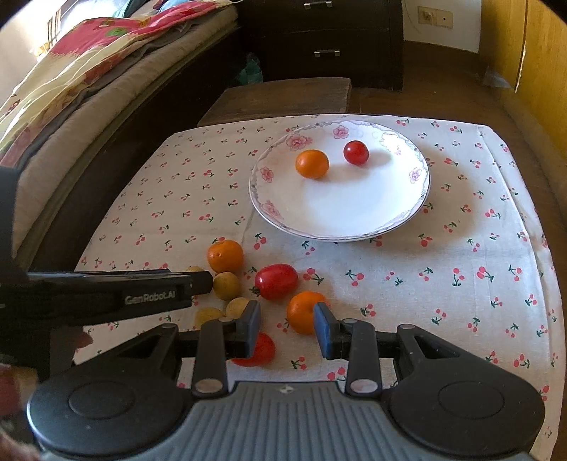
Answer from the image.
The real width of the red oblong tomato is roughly 0.04 meters.
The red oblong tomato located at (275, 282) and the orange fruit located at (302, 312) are 0.04 meters apart.
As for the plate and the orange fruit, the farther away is the plate.
